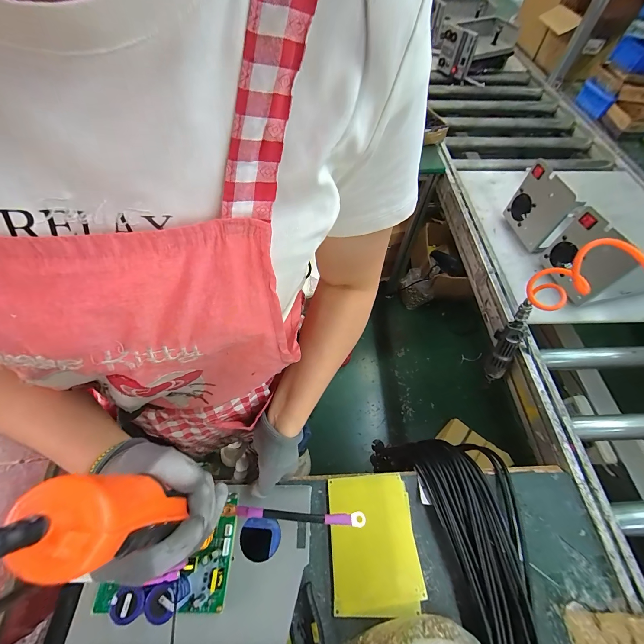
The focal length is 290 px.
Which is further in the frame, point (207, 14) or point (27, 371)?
point (27, 371)

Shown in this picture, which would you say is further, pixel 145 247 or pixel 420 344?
pixel 420 344

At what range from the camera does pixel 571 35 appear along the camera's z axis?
108.9 cm

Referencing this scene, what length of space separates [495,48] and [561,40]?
0.239 m

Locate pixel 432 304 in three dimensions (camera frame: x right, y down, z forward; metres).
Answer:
(0.576, -0.092, 1.506)

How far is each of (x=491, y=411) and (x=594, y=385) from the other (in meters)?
0.550

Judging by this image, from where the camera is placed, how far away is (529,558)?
0.443 metres

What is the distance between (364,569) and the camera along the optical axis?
429 millimetres

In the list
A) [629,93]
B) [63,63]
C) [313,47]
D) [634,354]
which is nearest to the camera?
[63,63]

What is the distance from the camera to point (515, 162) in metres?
0.850

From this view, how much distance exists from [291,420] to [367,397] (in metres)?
1.000

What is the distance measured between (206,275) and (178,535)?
173 millimetres

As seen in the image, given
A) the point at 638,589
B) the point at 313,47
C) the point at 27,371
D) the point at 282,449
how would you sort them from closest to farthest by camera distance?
the point at 313,47 → the point at 27,371 → the point at 282,449 → the point at 638,589

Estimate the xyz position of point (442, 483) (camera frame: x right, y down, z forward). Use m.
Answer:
(0.204, 0.273, 0.488)

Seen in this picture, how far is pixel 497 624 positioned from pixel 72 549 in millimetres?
528

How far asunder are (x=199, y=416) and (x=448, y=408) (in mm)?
1194

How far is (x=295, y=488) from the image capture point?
1.350 feet

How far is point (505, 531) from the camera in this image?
0.446m

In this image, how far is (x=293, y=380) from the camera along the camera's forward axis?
14.74 inches

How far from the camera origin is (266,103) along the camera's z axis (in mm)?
142

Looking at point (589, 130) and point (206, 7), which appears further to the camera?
point (589, 130)

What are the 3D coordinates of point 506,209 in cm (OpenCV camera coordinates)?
(50.7, -31.0, 79.3)

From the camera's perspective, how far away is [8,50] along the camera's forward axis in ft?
0.368
